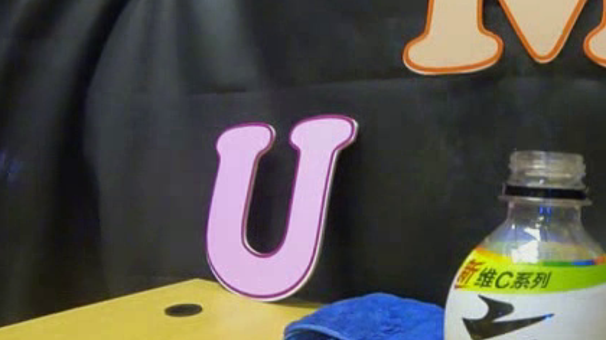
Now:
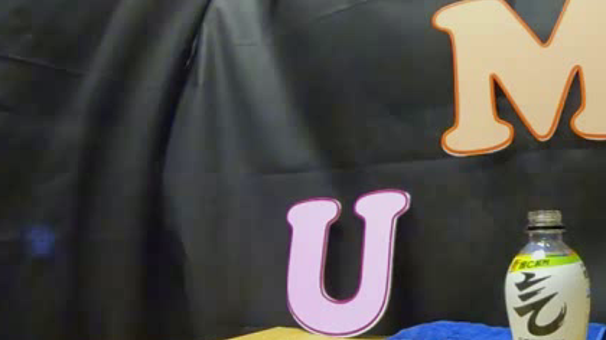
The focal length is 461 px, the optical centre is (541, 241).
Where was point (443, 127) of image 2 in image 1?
[409, 36]
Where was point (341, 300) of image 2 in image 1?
[264, 252]
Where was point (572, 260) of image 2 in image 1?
[602, 264]
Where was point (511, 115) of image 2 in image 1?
[502, 27]
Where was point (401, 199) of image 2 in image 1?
[347, 128]
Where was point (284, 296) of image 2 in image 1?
[203, 241]
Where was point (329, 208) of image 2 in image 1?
[262, 135]
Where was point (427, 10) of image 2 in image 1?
out of view
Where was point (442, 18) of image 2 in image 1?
out of view
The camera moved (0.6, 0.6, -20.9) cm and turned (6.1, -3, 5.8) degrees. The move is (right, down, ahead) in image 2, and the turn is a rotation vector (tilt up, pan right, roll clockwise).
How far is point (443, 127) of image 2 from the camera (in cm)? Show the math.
In image 1: (409, 36)
Lens distortion: too large to triangulate
Depth by eye ≈ 77.6 cm
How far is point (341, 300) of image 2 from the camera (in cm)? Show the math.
In image 1: (264, 252)
Lens distortion: too large to triangulate
Depth by eye ≈ 84.9 cm
